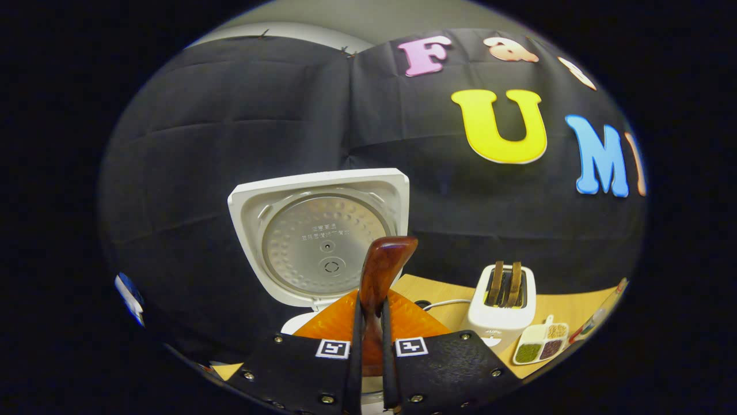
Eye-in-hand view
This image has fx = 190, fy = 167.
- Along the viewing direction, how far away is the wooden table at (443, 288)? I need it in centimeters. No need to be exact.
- 51 cm
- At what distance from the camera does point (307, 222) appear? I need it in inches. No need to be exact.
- 9 in
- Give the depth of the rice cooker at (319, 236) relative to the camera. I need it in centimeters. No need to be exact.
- 25 cm
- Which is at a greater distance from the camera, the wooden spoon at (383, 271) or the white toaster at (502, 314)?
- The white toaster
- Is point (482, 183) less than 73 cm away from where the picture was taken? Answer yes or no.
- Yes
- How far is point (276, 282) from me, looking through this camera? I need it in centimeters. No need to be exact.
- 24 cm
